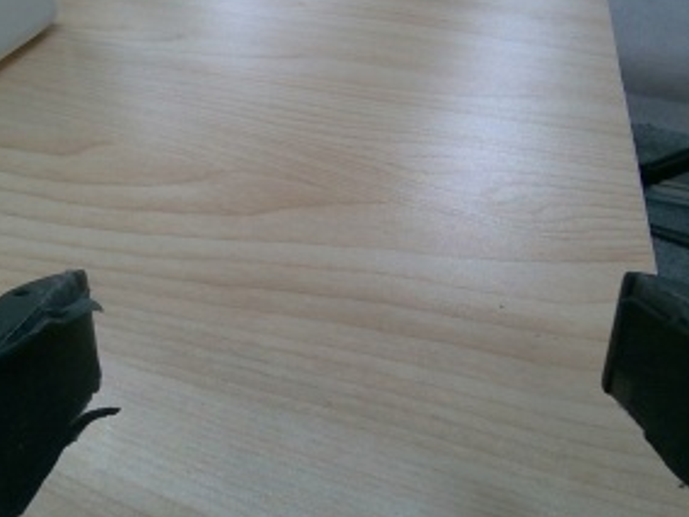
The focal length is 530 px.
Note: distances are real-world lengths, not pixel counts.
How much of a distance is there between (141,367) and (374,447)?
0.06 meters

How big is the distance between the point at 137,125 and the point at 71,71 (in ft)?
0.20

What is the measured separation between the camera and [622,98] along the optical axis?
0.23 meters

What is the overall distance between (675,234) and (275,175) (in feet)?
3.31

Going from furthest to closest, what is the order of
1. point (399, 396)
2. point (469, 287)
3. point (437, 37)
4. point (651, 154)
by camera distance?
point (651, 154) → point (437, 37) → point (469, 287) → point (399, 396)

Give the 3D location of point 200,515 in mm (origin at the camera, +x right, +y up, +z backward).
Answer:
(-30, -53, -107)

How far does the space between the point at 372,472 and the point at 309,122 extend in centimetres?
13.9

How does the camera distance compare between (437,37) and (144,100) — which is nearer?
(144,100)

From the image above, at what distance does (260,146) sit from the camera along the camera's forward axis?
197 millimetres

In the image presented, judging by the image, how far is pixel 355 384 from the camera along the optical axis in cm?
13.0

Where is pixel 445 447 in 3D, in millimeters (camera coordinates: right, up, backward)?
(22, -43, -121)

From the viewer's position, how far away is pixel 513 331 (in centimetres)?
14.4

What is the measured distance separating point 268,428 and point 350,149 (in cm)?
11.3

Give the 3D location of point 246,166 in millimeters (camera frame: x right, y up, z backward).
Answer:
(-36, 33, -188)

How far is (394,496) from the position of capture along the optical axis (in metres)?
0.11

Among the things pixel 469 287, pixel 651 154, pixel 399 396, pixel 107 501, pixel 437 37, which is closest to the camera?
pixel 107 501

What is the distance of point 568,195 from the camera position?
7.31 inches

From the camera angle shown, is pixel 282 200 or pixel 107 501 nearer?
pixel 107 501

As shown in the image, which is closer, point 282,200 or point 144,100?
point 282,200

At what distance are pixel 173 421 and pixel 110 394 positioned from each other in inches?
0.70

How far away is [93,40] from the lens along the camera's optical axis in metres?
0.25

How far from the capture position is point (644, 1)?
1.64 metres

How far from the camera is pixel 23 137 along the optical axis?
0.20 metres
